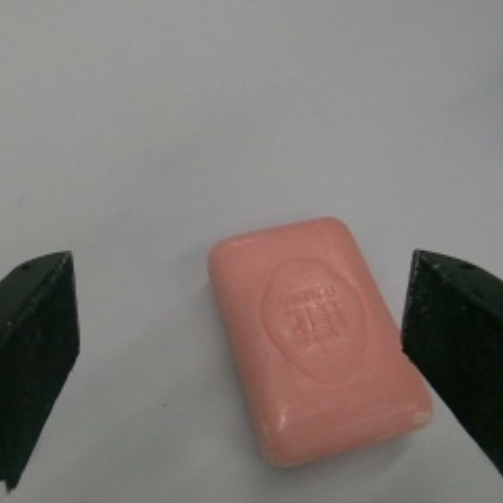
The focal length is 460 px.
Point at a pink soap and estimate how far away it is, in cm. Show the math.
Pixel: (337, 394)
Edge pixels: (287, 225), (353, 450)
Apparent size = √((353 − 287)² + (450 − 225)²) = 234 px
Physical size ≈ 7.4 cm
Depth = focal length × physical size ÷ apparent size = 460 × 7.4 ÷ 234 = 14.5 cm
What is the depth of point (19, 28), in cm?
27.0
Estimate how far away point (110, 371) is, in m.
0.166
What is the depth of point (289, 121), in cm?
22.5
